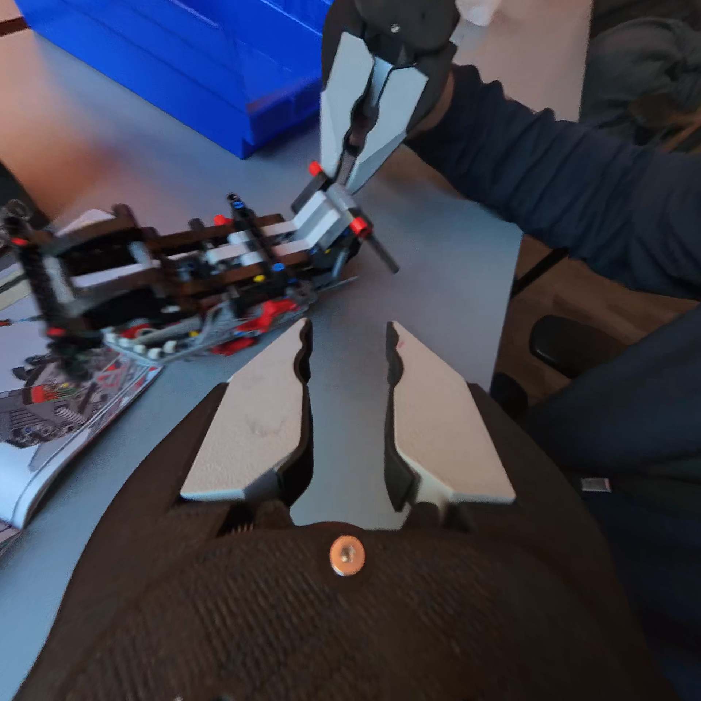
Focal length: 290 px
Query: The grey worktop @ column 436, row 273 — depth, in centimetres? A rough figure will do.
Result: It's about 30 cm away.
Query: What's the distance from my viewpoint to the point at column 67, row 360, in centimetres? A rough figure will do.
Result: Roughly 13 cm from the viewpoint.
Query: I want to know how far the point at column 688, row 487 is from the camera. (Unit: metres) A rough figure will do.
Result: The depth is 0.16 m.
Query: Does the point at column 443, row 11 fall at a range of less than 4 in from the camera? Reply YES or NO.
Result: NO
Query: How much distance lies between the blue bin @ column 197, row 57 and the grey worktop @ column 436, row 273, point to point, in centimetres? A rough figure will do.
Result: ~27 cm
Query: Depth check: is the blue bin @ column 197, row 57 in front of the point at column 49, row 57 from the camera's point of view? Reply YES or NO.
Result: YES
